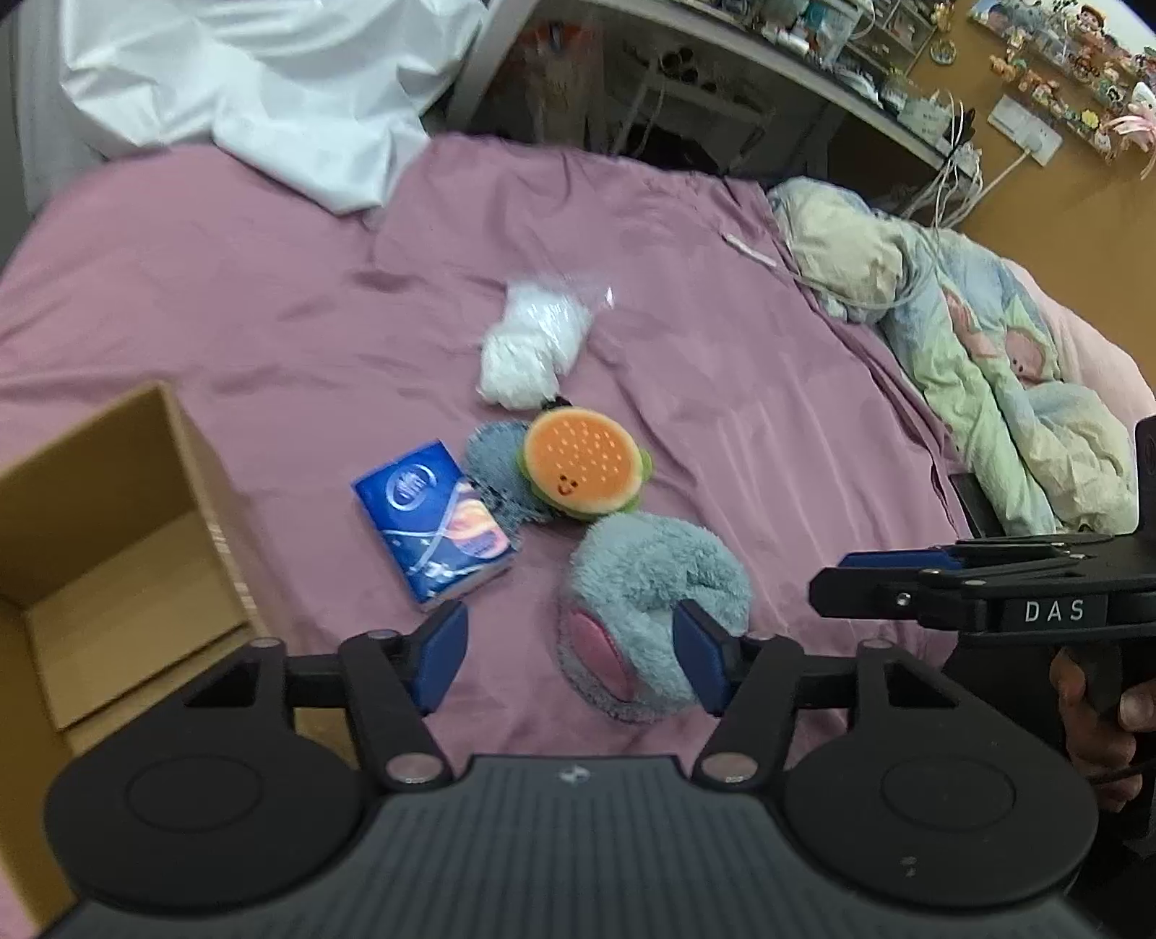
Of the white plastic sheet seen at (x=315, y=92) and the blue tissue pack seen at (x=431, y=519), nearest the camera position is the blue tissue pack.
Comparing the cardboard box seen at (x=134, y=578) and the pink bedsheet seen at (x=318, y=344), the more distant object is the pink bedsheet.
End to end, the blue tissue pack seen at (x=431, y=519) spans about 0.074 m.
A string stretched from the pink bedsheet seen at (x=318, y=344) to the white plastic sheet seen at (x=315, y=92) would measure 0.448 m.
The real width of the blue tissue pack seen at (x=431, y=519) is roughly 0.052 m.
